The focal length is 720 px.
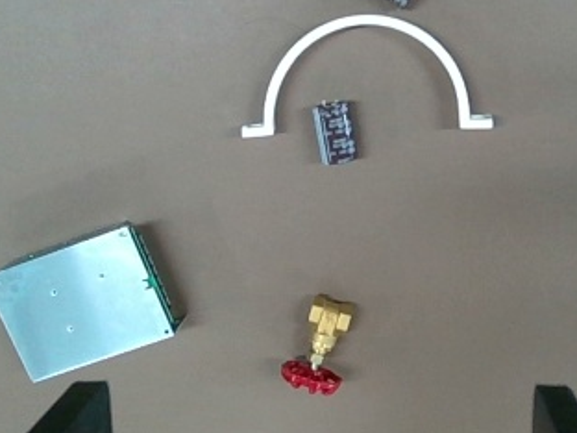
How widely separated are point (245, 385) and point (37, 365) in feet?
0.565

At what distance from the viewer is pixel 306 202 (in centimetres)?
60.4

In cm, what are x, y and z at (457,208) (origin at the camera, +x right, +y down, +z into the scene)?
(14.2, -0.7, 59.0)

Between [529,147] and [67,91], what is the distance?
382mm

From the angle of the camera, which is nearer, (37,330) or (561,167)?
(561,167)

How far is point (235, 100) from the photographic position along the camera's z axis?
587 mm

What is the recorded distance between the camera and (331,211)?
1.978 ft

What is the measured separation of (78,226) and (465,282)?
0.331 meters

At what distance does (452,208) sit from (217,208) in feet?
0.645

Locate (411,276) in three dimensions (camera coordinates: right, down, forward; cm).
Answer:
(10.5, 5.1, 61.0)

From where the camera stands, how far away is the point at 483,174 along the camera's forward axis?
0.580m

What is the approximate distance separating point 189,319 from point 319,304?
4.58 inches

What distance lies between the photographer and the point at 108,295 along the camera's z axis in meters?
0.605

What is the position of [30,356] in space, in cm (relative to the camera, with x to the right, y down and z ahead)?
(-21.0, 11.3, 62.7)

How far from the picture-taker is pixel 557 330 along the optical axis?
0.608 meters

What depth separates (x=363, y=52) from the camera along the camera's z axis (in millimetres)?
565

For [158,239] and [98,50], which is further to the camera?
[158,239]

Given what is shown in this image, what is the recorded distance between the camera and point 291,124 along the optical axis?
1.927ft

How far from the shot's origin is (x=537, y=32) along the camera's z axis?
0.544m

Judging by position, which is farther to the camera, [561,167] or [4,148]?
[4,148]

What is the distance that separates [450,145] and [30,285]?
14.14 inches
